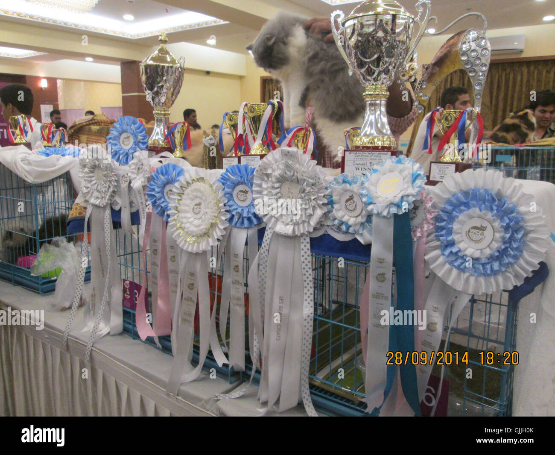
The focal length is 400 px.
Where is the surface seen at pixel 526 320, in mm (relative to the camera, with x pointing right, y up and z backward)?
(474, -176, -770)

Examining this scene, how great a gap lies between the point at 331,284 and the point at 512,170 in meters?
1.65

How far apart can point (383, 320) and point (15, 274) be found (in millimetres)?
1894

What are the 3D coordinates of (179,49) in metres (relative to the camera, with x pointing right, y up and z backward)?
(-1.98, 3.61, -8.22)

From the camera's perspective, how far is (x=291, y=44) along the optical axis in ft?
4.20

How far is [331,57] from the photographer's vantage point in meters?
1.25

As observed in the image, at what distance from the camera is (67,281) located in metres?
1.68

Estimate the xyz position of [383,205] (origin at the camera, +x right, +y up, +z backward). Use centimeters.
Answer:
(19, 4, -74)

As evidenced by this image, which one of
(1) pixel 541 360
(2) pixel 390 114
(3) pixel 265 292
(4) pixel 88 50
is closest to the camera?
(1) pixel 541 360

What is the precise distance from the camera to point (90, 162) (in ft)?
4.45

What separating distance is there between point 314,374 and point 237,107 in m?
9.00

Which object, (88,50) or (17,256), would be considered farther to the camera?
(88,50)

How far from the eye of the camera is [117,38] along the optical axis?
6.73 metres

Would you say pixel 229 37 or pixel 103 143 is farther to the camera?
pixel 229 37

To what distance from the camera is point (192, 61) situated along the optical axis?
8547mm

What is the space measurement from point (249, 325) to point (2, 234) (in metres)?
1.71

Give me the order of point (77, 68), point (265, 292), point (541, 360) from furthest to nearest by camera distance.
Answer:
point (77, 68)
point (265, 292)
point (541, 360)

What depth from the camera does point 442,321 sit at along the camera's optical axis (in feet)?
2.55

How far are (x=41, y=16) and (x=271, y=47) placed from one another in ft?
20.5

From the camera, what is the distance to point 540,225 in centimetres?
66

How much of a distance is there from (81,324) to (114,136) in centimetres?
70

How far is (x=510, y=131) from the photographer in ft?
9.38

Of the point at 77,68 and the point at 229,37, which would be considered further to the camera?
the point at 77,68
